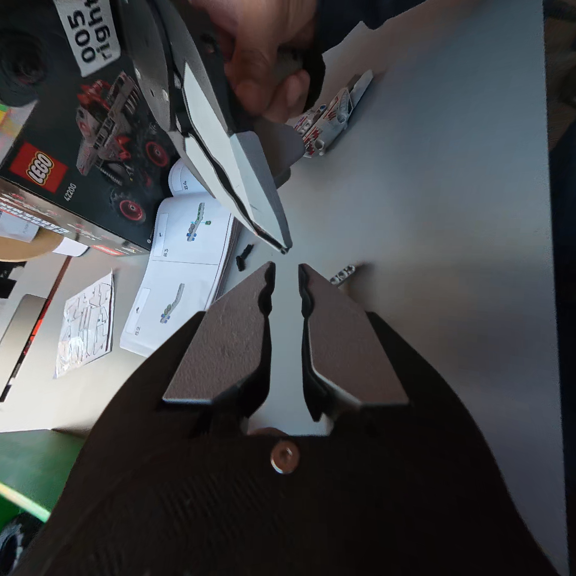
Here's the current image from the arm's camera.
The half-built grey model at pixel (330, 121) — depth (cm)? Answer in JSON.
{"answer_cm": 23.1}
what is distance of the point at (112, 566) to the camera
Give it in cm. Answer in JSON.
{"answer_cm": 3.7}
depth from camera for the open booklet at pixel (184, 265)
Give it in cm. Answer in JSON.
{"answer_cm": 26.9}
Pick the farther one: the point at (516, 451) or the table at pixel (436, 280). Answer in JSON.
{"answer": "table at pixel (436, 280)"}
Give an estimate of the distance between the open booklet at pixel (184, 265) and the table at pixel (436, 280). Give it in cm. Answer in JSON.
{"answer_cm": 24.1}
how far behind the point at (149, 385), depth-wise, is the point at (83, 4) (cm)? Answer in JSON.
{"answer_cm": 5.5}
